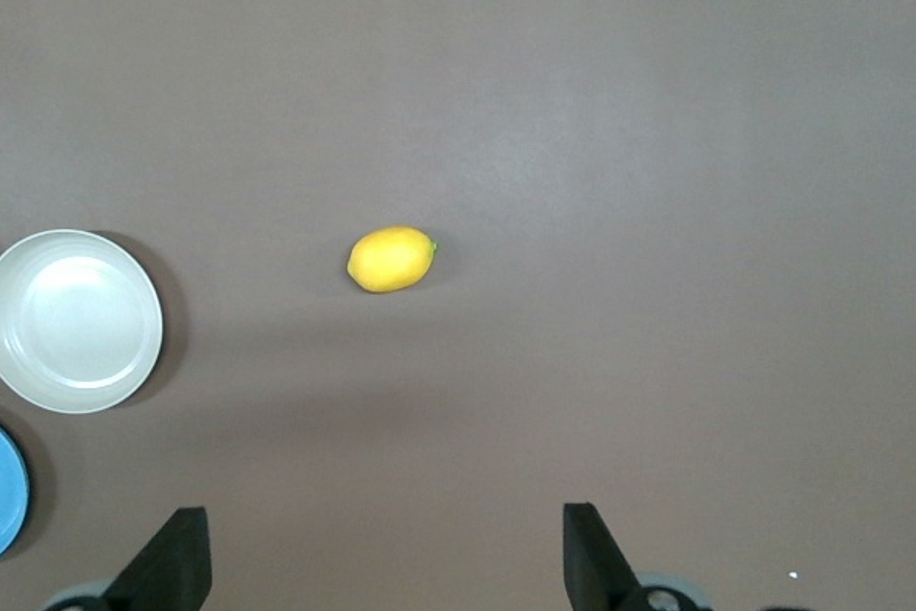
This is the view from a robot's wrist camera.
Input: Give the depth of the lemon at pixel <390, 259> relative to the camera. (in cm) Tell me briefly.
Output: 58.5 centimeters or so.
Input: Find how much the lemon at pixel <390, 259> is above or below the end effector axis, per the wrist camera. (in cm) Answer in a sentence.
Output: Nudge it 4.4 centimeters up.
